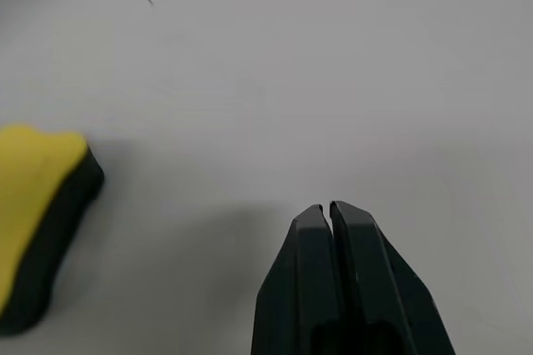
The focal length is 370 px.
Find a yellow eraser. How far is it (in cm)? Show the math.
Pixel: (47, 175)
Edge pixels: (48, 133), (48, 306)
Size in pixels = 306 − 133 = 173 px
Real size ≈ 5.4 cm
Distance from the camera = focal length × real size ÷ size in pixels = 370 × 5.4 ÷ 173 = 11.5 cm
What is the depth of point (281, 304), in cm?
6.4
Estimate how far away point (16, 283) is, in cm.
9.9
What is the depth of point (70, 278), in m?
0.114
